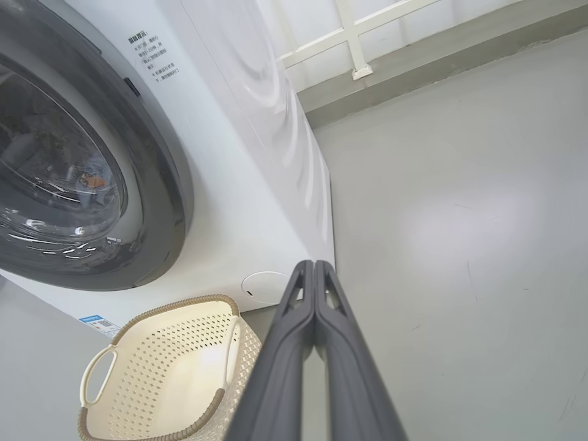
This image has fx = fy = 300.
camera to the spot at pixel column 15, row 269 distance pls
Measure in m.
0.489 m

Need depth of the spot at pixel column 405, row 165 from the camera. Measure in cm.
74.8 cm

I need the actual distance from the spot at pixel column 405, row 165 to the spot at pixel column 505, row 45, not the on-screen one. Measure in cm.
58.8 cm

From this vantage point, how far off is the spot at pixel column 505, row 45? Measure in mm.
896 mm

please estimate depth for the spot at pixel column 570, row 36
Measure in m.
0.822 m

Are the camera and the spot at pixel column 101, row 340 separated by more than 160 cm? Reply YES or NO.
NO

